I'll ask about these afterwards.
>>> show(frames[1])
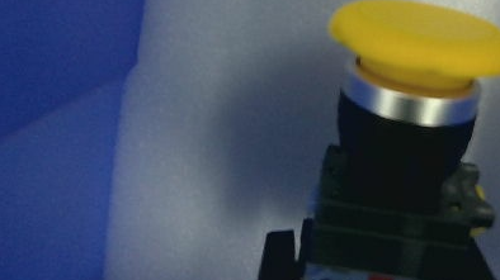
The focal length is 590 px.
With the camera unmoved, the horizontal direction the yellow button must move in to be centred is left.
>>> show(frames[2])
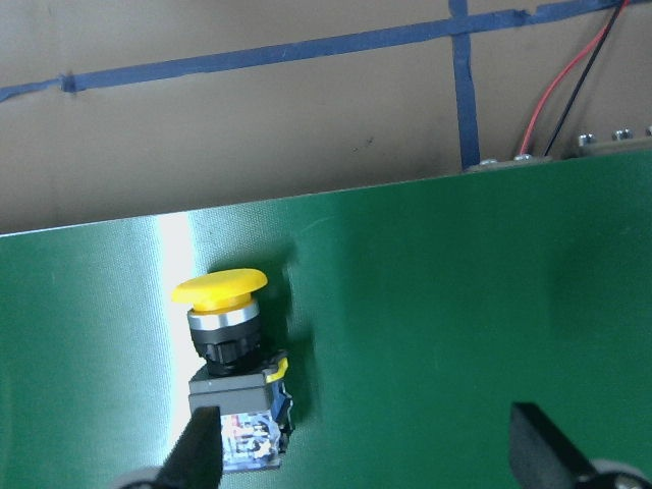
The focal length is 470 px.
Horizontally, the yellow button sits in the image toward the left.
